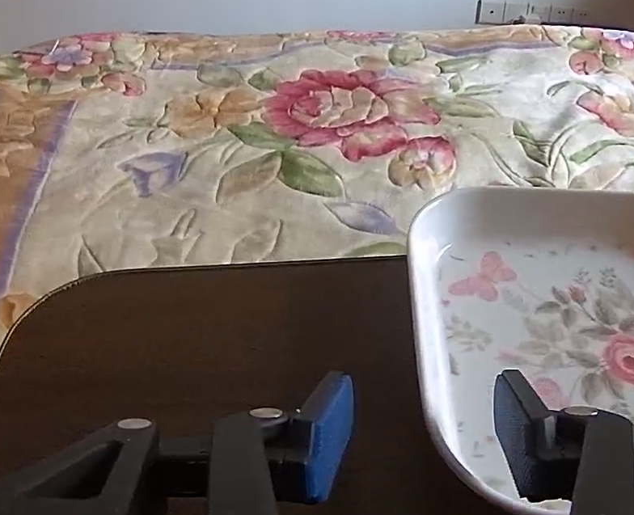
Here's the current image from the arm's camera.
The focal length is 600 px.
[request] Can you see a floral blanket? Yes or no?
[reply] Yes.
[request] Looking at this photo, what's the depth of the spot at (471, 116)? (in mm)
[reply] 881 millimetres.
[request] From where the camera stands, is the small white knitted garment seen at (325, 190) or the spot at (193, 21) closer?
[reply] No small white knitted garment visible.
